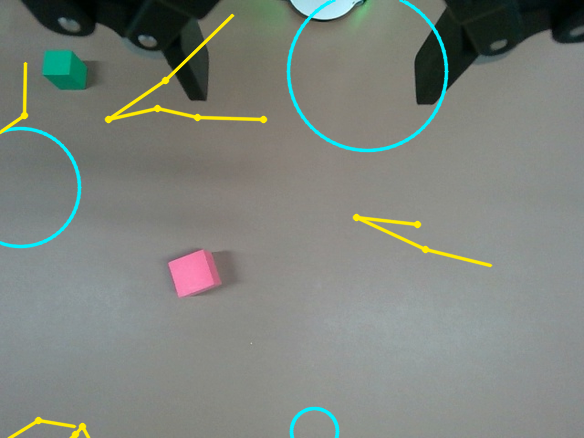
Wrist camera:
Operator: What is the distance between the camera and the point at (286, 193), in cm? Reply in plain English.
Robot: Close to 65cm.
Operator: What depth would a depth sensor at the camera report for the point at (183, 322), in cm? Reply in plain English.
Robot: Its depth is about 60cm.
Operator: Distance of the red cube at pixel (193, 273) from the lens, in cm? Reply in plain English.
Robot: The depth is 56cm.
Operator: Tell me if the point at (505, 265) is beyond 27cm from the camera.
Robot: Yep
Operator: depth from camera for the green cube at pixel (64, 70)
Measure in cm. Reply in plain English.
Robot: Roughly 63cm from the viewpoint.
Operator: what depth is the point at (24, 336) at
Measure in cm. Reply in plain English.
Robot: About 59cm from the camera.
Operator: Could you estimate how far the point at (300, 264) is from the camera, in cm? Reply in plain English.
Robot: The point at (300, 264) sits about 62cm away.
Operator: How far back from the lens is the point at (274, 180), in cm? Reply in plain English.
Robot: Approximately 65cm.
